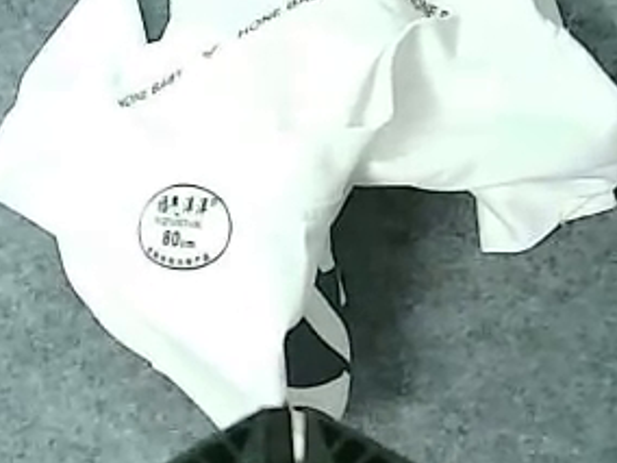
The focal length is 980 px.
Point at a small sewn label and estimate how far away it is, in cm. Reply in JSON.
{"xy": [185, 220], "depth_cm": 24.6}
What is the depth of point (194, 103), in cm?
25.9
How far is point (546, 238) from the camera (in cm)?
29.5
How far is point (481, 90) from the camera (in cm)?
26.0
